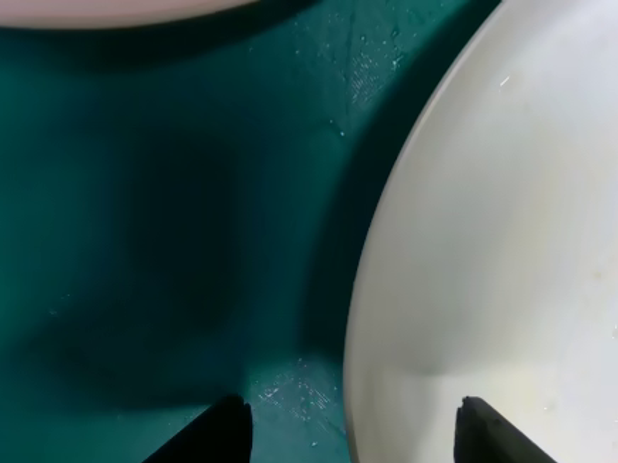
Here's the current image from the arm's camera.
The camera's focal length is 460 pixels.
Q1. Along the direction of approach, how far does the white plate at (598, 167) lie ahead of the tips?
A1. 3.3 cm

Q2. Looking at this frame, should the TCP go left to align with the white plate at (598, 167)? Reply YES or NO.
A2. NO

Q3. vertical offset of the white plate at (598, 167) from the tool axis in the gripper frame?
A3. up 4.4 cm

